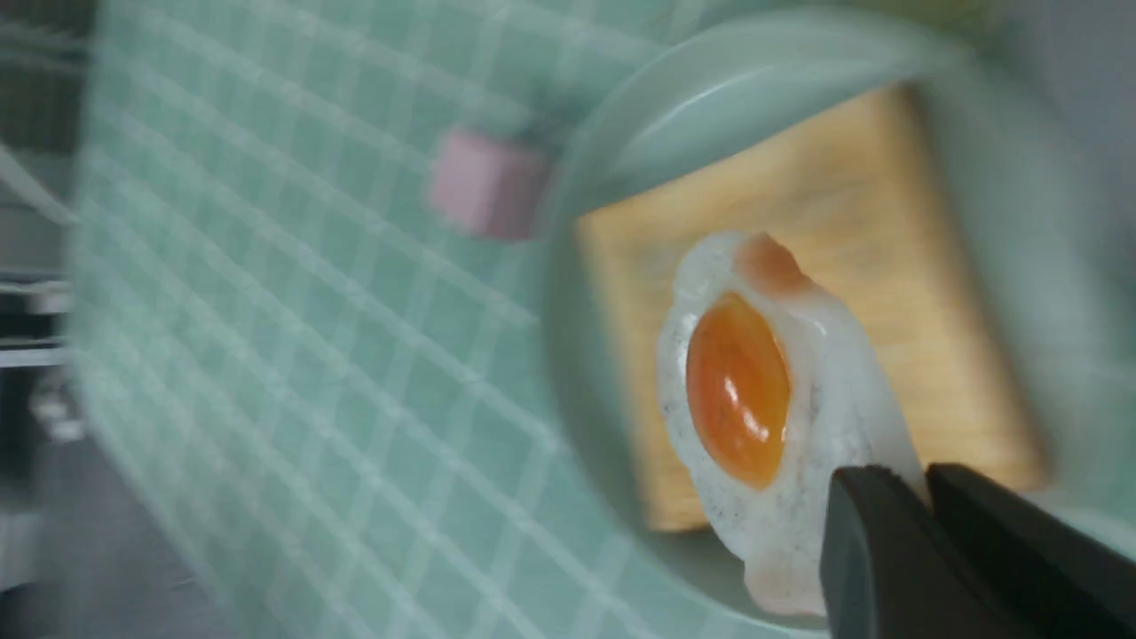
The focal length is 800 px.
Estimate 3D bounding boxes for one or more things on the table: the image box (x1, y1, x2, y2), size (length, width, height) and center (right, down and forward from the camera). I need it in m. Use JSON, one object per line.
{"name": "pink cube", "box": [429, 129, 551, 240], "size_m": [0.039, 0.026, 0.035], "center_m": [-0.032, -0.055, 0.335]}

